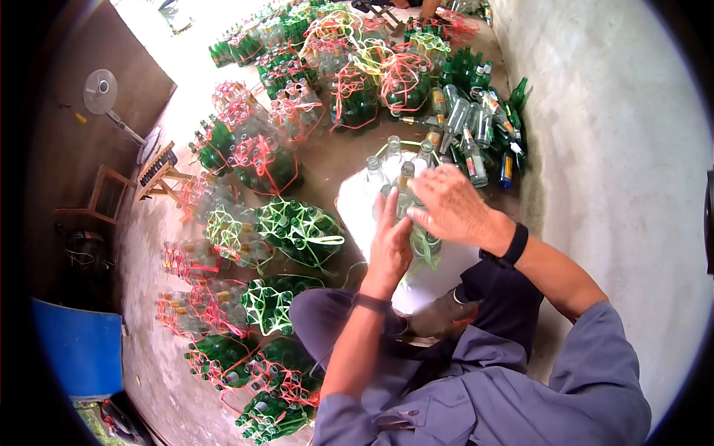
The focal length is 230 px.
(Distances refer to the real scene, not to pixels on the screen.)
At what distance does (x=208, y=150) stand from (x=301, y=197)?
563mm

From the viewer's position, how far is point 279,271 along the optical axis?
0.85m

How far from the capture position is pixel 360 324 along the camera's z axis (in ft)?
1.17

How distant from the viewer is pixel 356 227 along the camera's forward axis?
0.68m

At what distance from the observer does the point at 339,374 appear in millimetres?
320

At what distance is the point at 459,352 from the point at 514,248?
0.898 feet

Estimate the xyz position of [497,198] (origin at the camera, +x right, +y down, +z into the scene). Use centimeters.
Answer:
(54.1, -10.8, 89.0)

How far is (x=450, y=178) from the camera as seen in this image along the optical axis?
12.69 inches

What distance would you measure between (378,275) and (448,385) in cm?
25.0

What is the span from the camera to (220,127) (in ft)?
3.08

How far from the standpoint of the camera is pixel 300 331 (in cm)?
38.4

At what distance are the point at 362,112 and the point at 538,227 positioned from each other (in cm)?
84.5

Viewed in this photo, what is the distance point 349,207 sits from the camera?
2.319 feet

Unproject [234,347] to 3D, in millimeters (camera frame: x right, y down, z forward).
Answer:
(-546, 494, 691)

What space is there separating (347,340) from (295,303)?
12.5 centimetres

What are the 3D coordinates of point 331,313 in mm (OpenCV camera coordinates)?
(-78, 172, 407)

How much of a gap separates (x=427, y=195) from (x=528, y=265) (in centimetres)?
17.5

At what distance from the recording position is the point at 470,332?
0.39m
